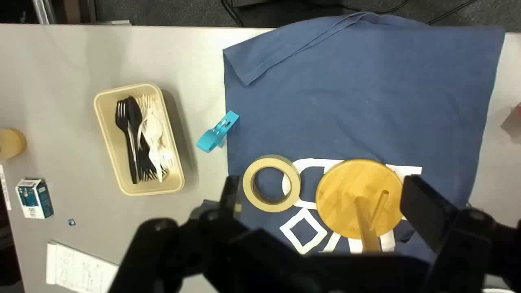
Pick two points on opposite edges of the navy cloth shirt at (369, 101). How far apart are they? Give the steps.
Real span ~ 45.2 cm
Edges: (225, 81), (486, 118)
Span in pixels = sqrt((486 - 225)**2 + (118 - 81)**2) = 264 px
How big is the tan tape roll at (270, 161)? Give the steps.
Real span ~ 11.4 cm
Edges: (243, 183), (300, 183)
Span in pixels = 300 - 243 = 57 px
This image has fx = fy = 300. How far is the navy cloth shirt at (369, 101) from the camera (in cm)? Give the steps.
Distance = focal length * real span / span in pixels = 300 * 45.2 / 264 = 51.4 cm
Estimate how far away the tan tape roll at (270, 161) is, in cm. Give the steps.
Distance = focal length * real span / span in pixels = 300 * 11.4 / 57 = 60.0 cm
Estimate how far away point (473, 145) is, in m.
0.51
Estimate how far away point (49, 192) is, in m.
0.74
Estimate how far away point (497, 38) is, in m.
0.46
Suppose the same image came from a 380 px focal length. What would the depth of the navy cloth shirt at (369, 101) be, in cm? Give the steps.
Distance = focal length * real span / span in pixels = 380 * 45.2 / 264 = 65.1 cm
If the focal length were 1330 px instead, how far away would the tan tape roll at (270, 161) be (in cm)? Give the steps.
Distance = focal length * real span / span in pixels = 1330 * 11.4 / 57 = 266.0 cm
